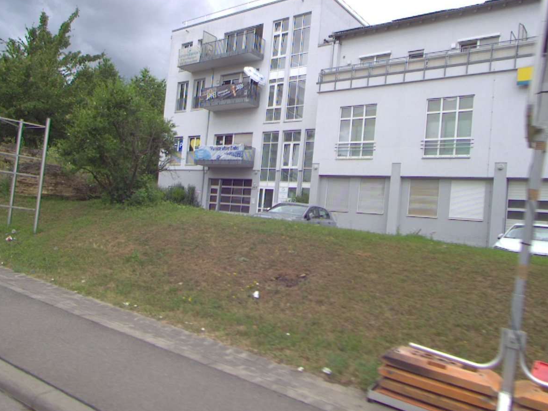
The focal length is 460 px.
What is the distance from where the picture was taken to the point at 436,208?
77.3 feet

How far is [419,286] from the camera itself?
5.95m

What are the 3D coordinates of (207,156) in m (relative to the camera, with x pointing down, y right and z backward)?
(-3.50, -4.90, -33.54)

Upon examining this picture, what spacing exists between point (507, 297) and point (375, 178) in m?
20.5

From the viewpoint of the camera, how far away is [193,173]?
36.7 metres

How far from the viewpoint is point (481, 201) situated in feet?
73.2

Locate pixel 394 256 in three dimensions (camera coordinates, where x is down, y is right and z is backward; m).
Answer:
(0.72, 1.75, -6.76)

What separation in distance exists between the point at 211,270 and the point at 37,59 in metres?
14.2

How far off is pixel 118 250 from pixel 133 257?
1.58 feet

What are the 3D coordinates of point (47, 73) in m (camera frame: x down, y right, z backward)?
(-4.63, -8.27, -16.47)

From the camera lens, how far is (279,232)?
8.01 m

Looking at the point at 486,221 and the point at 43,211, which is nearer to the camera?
the point at 43,211

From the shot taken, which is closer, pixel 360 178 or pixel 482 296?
pixel 482 296

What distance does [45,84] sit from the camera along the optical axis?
17.2 metres

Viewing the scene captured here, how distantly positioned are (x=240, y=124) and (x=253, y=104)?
6.92 ft

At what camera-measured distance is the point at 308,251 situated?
7.02 metres

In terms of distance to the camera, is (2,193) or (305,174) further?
(305,174)

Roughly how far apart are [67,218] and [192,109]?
2923cm

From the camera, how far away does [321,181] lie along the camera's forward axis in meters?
27.7

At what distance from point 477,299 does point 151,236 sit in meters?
5.20

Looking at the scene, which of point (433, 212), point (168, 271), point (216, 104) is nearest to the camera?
point (168, 271)

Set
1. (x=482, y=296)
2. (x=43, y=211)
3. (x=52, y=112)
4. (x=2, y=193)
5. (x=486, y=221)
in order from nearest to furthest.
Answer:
1. (x=482, y=296)
2. (x=43, y=211)
3. (x=2, y=193)
4. (x=52, y=112)
5. (x=486, y=221)

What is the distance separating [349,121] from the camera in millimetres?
26824
